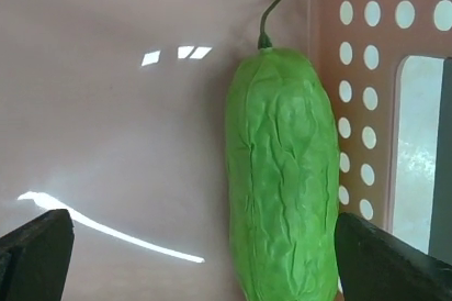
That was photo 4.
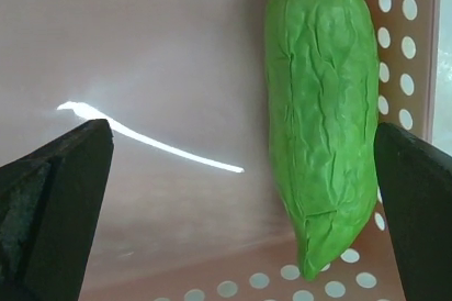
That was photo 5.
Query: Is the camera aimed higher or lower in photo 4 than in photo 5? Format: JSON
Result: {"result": "higher"}
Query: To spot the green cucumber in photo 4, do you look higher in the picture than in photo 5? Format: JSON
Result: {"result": "no"}
